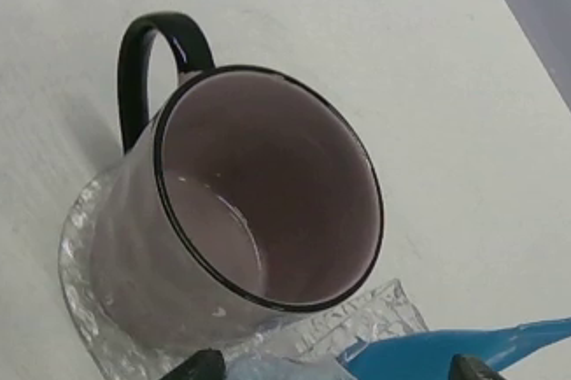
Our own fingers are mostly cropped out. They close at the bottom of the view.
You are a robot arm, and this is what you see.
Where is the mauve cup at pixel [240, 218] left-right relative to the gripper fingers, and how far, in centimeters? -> Roughly 4.5 cm left.
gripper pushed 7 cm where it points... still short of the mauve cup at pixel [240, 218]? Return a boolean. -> true
